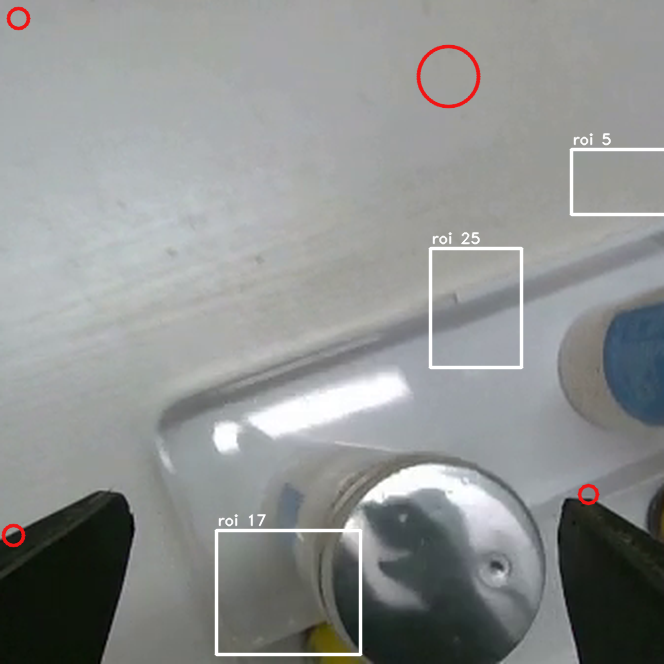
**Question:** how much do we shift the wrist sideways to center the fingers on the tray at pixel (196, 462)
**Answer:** 0.068 m left, more or less.

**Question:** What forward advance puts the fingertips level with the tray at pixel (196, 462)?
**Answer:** Close to 0.115 m.

